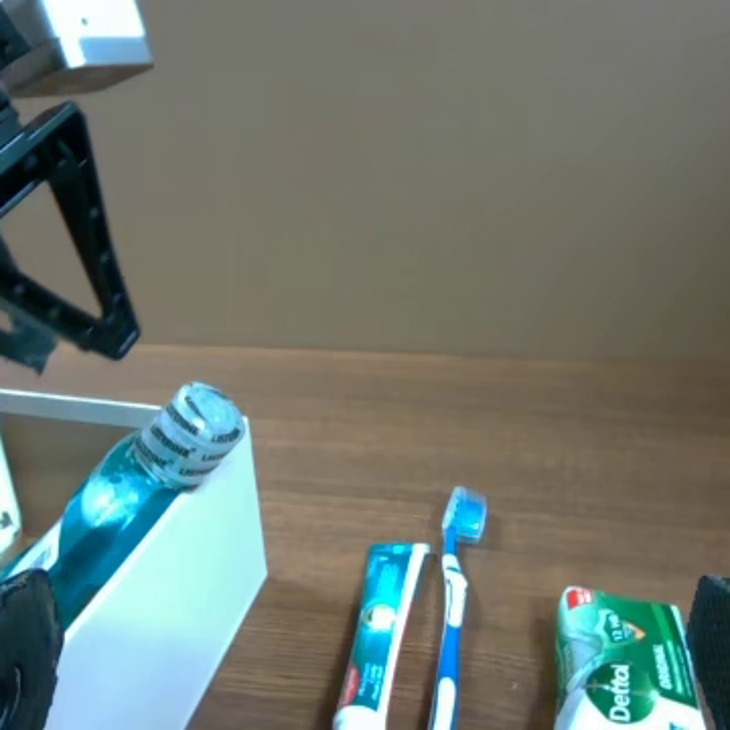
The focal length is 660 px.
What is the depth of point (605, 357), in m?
0.62
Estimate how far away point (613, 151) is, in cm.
53.4
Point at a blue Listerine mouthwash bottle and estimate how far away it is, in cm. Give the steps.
Position in the image: (165, 457)
Edge pixels: (94, 471), (152, 524)
Apparent size = √((152 − 94)² + (524 − 471)²) = 79 px
Real size ≈ 3.1 cm
Distance from the camera = focal length × real size ÷ apparent size = 660 × 3.1 ÷ 79 = 25.9 cm
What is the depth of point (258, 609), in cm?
34.3
